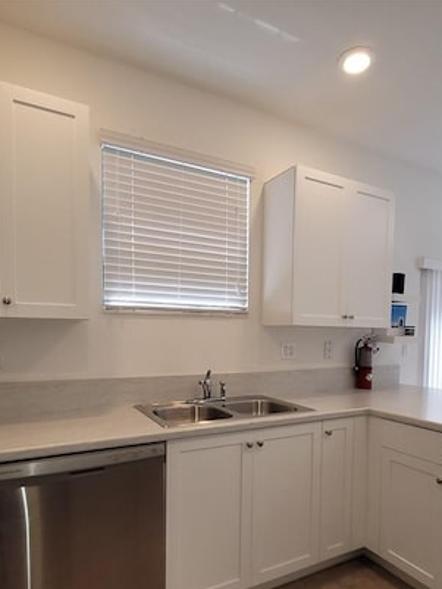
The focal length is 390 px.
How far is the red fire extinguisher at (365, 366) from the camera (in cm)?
289.1
